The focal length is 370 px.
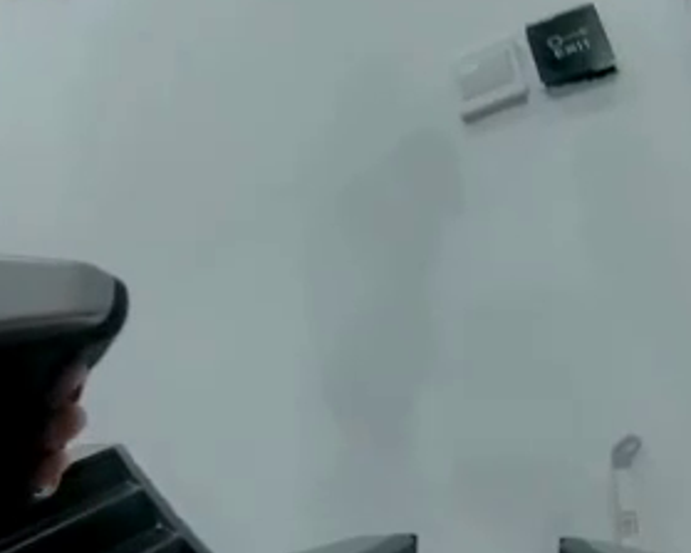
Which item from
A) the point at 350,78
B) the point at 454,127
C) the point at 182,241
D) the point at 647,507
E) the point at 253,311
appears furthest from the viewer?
the point at 182,241

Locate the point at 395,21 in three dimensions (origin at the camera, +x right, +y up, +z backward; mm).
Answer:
(50, 407, -569)

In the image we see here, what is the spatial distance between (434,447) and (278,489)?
44.4 cm

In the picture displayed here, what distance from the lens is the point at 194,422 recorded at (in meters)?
0.996

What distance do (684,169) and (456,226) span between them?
0.293 metres

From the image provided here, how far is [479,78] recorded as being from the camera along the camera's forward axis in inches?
18.51

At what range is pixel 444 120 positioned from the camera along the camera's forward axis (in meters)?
0.507

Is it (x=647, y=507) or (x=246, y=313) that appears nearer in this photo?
(x=647, y=507)

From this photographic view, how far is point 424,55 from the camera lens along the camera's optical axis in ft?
1.742

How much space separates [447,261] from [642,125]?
30.2 cm

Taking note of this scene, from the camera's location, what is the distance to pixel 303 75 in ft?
2.278

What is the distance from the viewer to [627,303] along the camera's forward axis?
342mm

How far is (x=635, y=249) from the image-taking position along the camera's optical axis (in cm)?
33.8

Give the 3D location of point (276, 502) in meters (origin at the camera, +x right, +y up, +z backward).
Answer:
(-0.187, -0.493, -0.793)

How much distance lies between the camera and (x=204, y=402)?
945 mm

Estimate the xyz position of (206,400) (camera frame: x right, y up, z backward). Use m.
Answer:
(-0.354, -0.288, -0.936)

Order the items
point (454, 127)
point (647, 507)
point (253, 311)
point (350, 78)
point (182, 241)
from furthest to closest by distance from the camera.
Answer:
1. point (182, 241)
2. point (253, 311)
3. point (350, 78)
4. point (454, 127)
5. point (647, 507)

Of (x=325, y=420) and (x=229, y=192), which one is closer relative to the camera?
(x=325, y=420)

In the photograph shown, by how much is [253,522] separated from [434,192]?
0.885m

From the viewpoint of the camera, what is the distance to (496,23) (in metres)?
0.457

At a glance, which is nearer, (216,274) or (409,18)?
(409,18)

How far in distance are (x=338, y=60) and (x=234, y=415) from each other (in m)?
0.743

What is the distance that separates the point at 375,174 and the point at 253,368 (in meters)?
0.460
